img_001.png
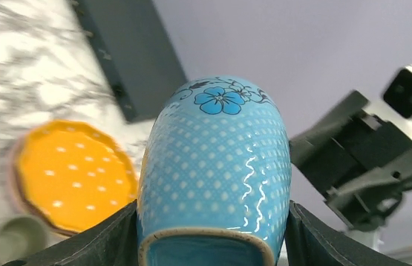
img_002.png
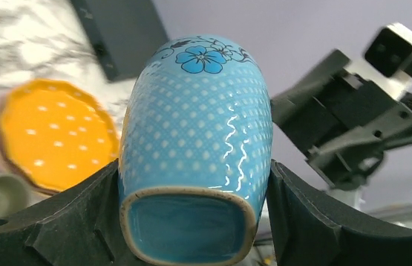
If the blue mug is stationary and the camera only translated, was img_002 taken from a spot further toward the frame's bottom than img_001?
Yes.
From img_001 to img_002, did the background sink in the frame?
No.
